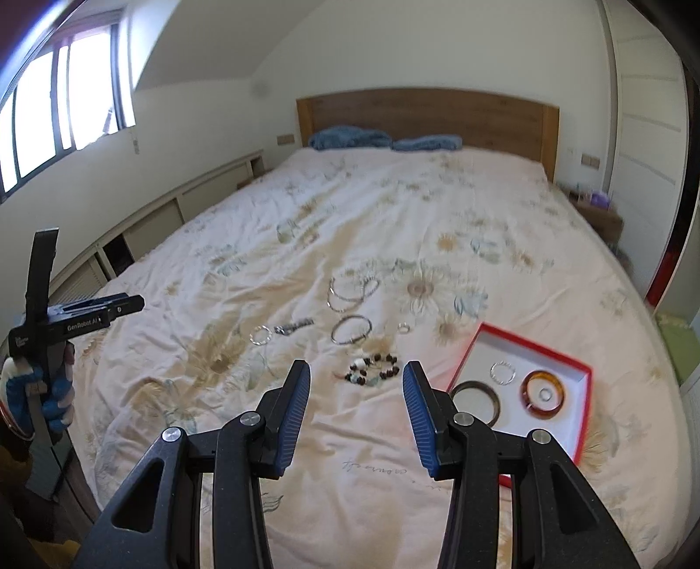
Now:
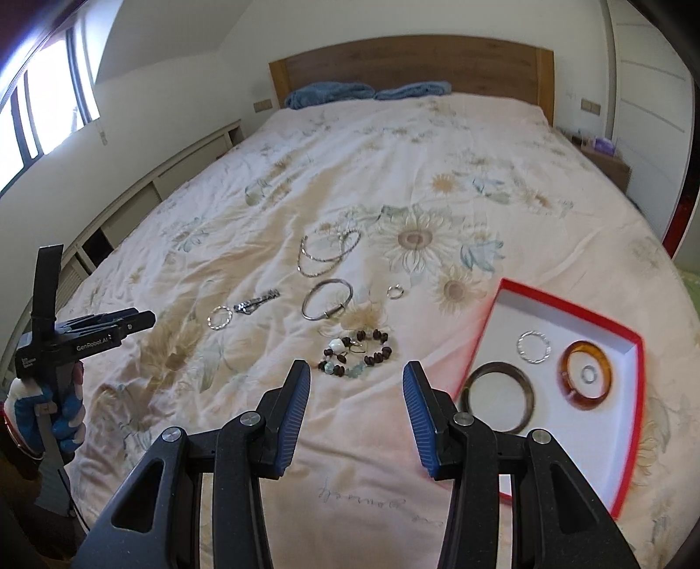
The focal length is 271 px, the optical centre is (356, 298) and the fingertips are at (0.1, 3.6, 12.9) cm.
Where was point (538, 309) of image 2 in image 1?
[508, 346]
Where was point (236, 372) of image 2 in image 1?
[277, 378]
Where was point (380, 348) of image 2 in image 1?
[391, 367]
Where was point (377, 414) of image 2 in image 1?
[388, 413]
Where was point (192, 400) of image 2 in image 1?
[238, 397]
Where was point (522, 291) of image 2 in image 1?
[496, 333]
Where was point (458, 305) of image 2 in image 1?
[449, 340]
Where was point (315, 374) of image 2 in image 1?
[341, 382]
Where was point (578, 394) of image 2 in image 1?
[535, 407]
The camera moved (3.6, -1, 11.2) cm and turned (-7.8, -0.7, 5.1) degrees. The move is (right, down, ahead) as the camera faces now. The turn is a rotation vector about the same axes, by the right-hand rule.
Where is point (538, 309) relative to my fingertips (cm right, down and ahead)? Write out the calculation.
In image 1: (508, 346)
Lens distortion: too large to triangulate
Depth by eye: about 25.4 cm
Right of the camera: about 20.5 cm
Down from the camera: about 1.2 cm
From the fingertips = (right, down, depth) - fingertips = (20.5, 1.2, 25.4) - (0.1, 3.6, 12.9) = (20.4, -2.4, 12.5) cm
Would closing now pinch that exact spot? no
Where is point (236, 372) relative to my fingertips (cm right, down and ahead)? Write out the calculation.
In image 1: (277, 378)
Lens distortion: too large to triangulate
Depth by eye: about 28.9 cm
Right of the camera: about -14.2 cm
Down from the camera: about 8.7 cm
From the fingertips = (right, down, depth) - fingertips = (-14.2, 8.7, 28.9) - (0.1, 3.6, 12.9) = (-14.3, 5.1, 16.0) cm
Would closing now pinch that exact spot? no
